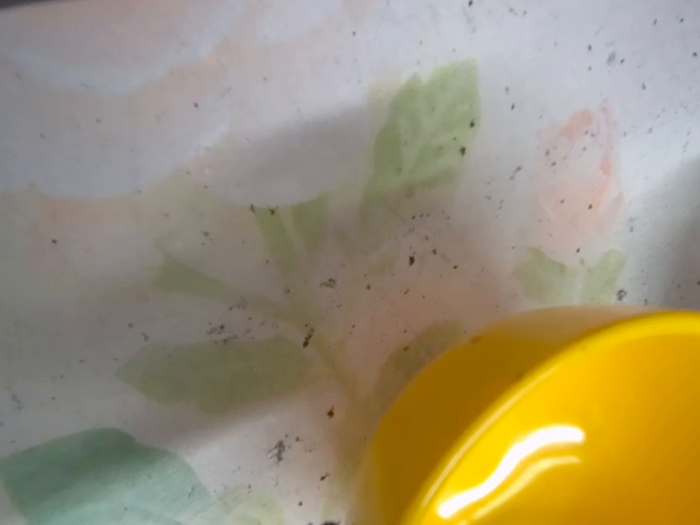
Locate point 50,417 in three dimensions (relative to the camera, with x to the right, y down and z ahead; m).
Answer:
(-0.067, 0.033, 0.100)

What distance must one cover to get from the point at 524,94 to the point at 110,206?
117 millimetres

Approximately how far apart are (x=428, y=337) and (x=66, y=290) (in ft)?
0.31

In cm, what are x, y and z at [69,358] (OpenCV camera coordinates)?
(-6.2, 2.0, 10.0)

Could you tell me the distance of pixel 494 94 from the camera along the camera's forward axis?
0.13 meters

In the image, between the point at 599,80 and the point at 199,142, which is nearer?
the point at 199,142

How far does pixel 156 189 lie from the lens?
0.336ft

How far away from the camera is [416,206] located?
0.420 feet

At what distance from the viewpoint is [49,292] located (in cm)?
9.7

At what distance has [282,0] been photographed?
0.353 feet

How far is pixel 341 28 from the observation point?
4.47 inches

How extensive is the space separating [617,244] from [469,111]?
0.261ft

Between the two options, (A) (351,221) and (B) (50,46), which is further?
(A) (351,221)

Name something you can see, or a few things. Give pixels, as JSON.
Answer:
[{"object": "yellow bowl", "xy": [600, 498]}]

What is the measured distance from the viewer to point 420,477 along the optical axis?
0.219ft

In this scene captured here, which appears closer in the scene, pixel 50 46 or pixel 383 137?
pixel 50 46

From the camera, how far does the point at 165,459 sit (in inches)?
4.35

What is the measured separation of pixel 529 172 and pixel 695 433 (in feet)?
0.27
